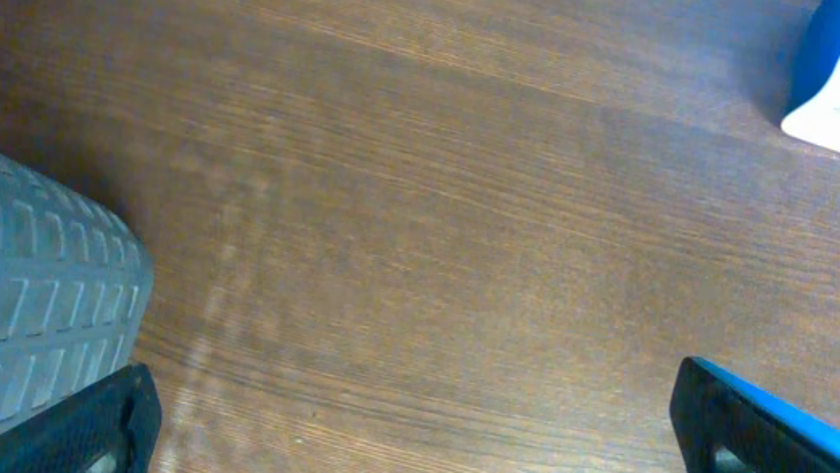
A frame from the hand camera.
| the grey ribbed basket seen at <28, 267> separation from fingertips (centimetres) | 21.2 |
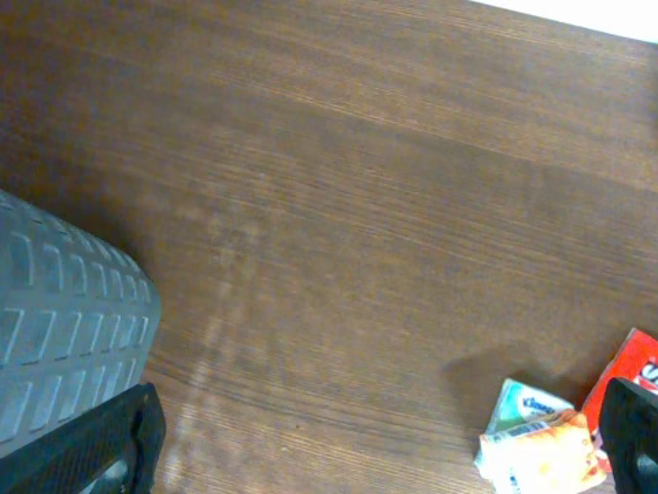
| the grey ribbed bin seen at <52, 306> separation from fingertips (centimetres) | 21.4 |
